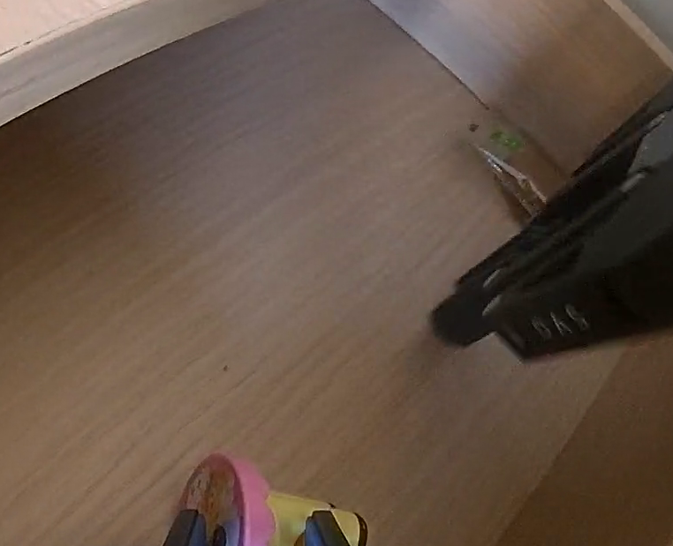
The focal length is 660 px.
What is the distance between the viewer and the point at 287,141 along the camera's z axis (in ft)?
0.865

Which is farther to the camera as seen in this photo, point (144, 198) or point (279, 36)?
point (279, 36)

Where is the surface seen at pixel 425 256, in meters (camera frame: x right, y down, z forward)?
(0.034, -0.007, 0.256)

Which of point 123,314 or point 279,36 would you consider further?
point 279,36

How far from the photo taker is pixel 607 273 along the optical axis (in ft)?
0.404

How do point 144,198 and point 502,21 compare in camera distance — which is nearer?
point 144,198

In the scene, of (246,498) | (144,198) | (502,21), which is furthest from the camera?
(502,21)

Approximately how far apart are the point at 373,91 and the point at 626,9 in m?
0.120

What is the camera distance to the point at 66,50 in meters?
0.100

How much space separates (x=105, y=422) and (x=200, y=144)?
0.376ft

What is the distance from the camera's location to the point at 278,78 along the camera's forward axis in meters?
0.280

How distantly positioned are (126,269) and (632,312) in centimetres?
15.7

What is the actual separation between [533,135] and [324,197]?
0.116m

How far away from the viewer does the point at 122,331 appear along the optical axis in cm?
20.3

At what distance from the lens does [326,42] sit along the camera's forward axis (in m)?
0.301

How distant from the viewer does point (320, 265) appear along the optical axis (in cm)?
24.0

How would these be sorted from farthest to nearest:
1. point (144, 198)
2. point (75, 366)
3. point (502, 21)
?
point (502, 21), point (144, 198), point (75, 366)

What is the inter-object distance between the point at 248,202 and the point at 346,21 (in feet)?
0.420

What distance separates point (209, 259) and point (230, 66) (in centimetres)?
9.8

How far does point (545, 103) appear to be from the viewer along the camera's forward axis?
289 millimetres

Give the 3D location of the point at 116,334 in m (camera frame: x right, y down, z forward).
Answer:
(-0.069, 0.019, 0.201)

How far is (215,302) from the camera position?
0.219 m

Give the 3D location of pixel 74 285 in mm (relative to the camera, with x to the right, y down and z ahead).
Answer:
(-85, 3, 204)
